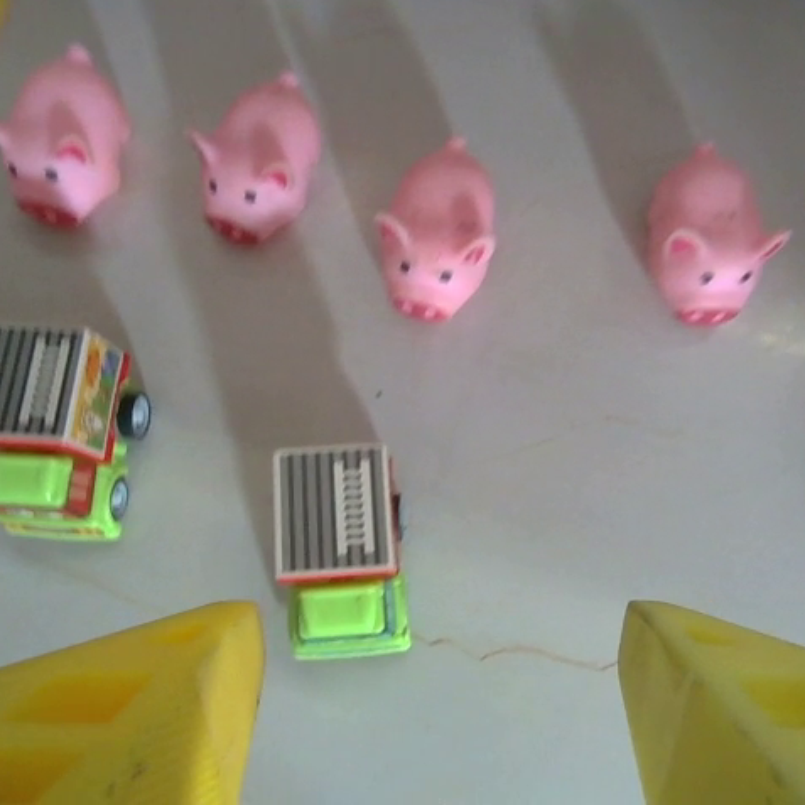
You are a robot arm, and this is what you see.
Which is nearer the fingertip pads, the blocky toy at pixel <58, 404> or the pink pig at pixel <64, 134>? The blocky toy.
